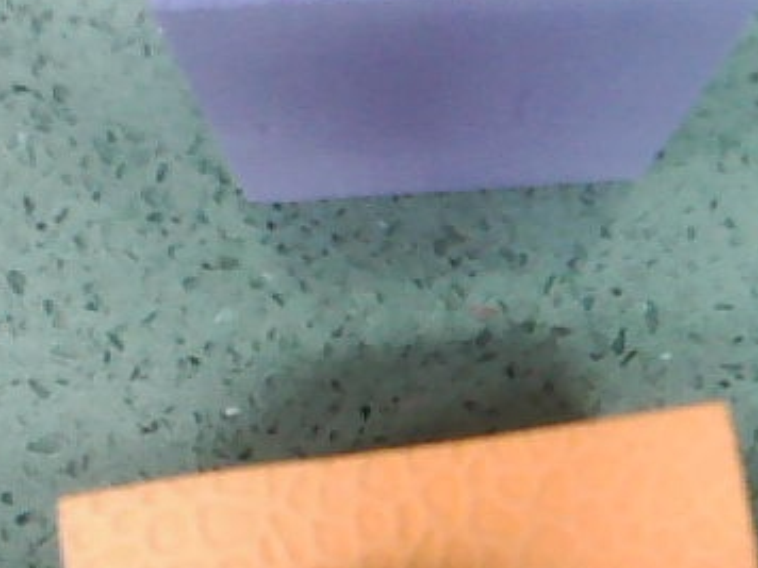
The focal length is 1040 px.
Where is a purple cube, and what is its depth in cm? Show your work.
Position in the image: (358, 64)
Edge pixels: (184, 68), (714, 68)
Span in pixels = 714 - 184 = 530 px
Physical span: about 5.8 cm
Depth = focal length * physical span / span in pixels = 1040 * 5.8 / 530 = 11.4 cm
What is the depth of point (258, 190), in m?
0.152
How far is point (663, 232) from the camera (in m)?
0.157
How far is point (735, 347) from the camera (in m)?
0.155
